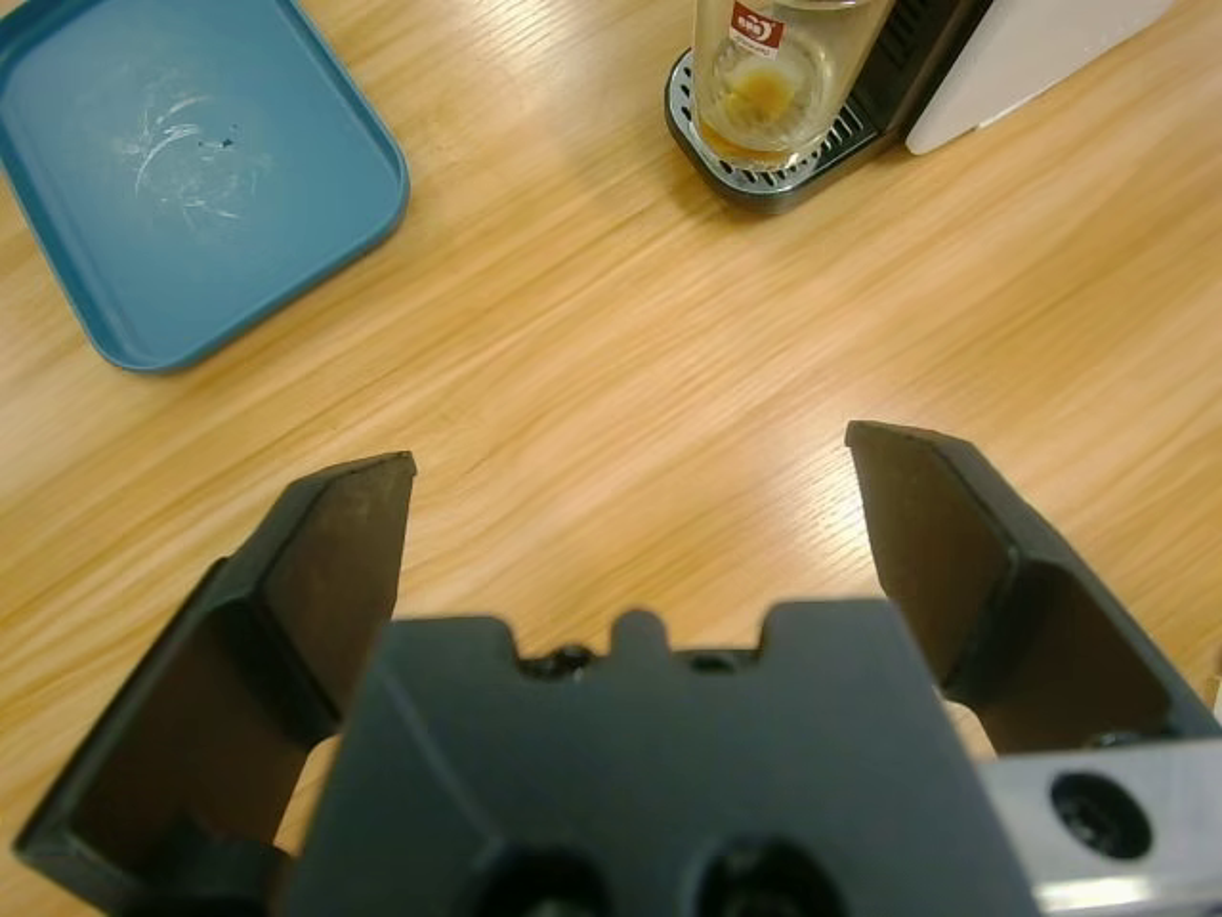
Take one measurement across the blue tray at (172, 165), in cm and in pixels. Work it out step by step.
Real span ≈ 17.4 cm
Edge pixels: (30, 231), (331, 50)
Span in the image = √((331 - 30)² + (231 - 50)²) = 351 px
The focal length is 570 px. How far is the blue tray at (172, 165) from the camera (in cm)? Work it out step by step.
Depth = focal length × real span / span in the image = 570 × 17.4 / 351 = 28.3 cm
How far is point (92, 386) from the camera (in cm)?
26.7
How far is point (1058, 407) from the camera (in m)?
0.26
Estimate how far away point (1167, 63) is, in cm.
28.4
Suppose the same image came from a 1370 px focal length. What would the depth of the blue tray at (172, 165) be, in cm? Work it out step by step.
Depth = focal length × real span / span in the image = 1370 × 17.4 / 351 = 67.9 cm
